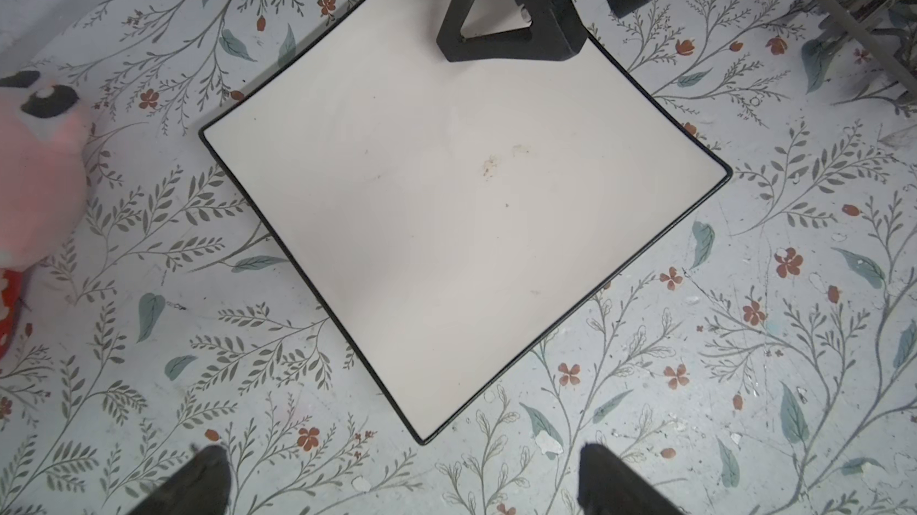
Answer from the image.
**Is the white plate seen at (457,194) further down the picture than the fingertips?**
Nope

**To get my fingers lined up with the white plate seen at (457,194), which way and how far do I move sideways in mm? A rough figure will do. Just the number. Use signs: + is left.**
-32

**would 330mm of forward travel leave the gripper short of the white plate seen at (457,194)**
Nope

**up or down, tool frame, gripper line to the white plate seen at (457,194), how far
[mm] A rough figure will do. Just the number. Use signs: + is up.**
19

